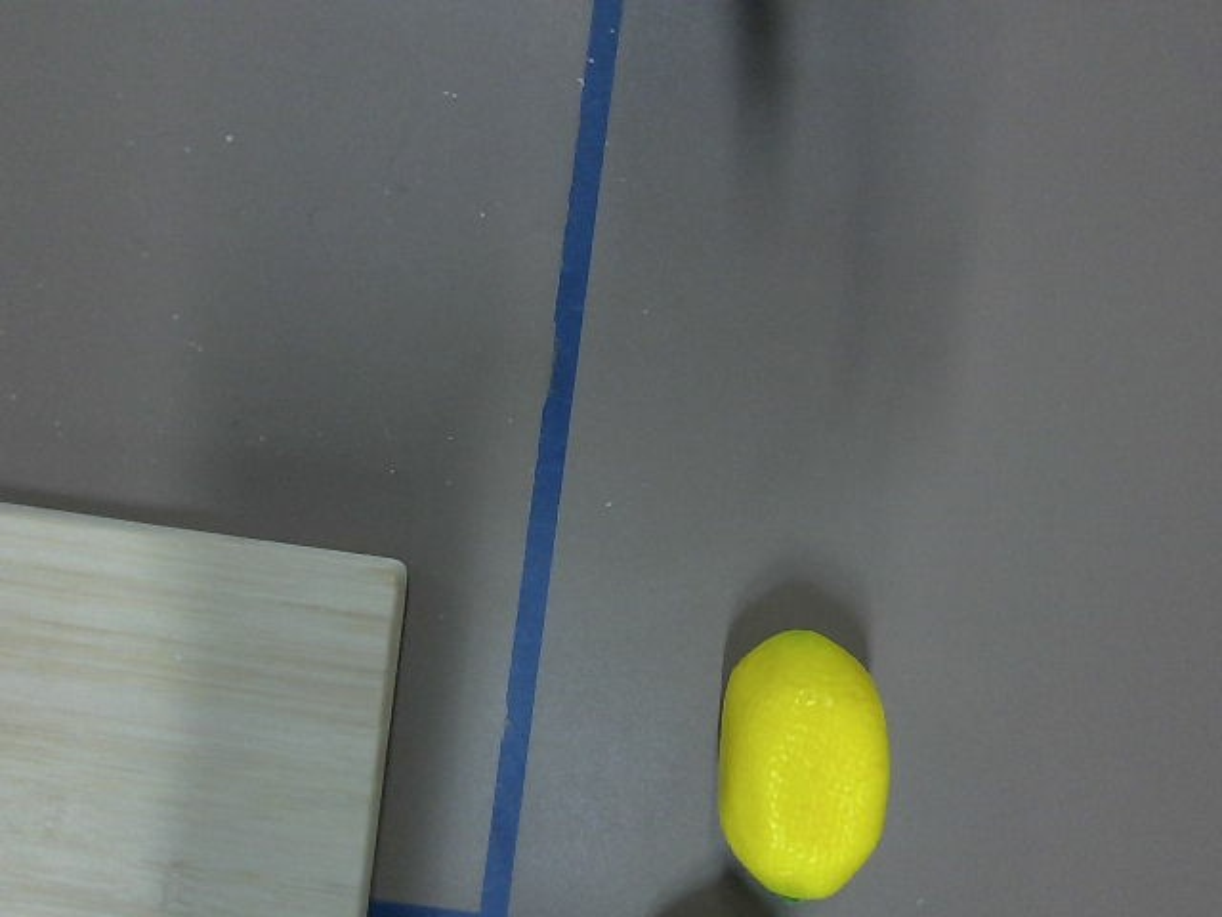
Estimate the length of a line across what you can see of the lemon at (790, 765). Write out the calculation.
Real span ~ 5.4 cm
Opposite edges: (718, 765), (890, 765)
Span in the image = 890 - 718 = 172 px
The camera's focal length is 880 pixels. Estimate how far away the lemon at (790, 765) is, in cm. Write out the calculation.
Distance = focal length * real span / span in the image = 880 * 5.4 / 172 = 27.6 cm
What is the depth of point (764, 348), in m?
0.31
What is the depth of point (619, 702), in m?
0.32
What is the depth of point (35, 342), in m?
0.31
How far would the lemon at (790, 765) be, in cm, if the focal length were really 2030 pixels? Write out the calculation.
Distance = focal length * real span / span in the image = 2030 * 5.4 / 172 = 63.7 cm
